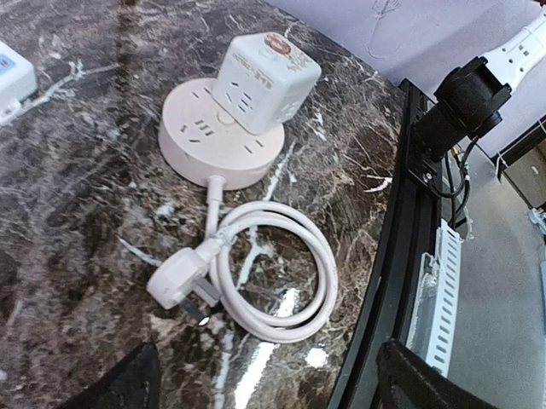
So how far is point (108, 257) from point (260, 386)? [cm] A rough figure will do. Approximately 13 centimetres
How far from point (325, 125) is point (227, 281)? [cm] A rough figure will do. Approximately 22 centimetres
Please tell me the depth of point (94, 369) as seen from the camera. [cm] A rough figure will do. Approximately 13 centimetres
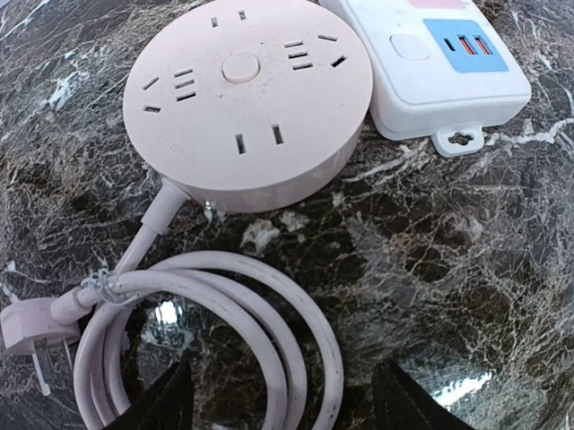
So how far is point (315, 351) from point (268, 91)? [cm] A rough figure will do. Approximately 10 centimetres
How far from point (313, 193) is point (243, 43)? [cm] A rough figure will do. Approximately 7 centimetres
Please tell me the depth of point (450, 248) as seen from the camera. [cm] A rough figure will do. Approximately 12 centimetres
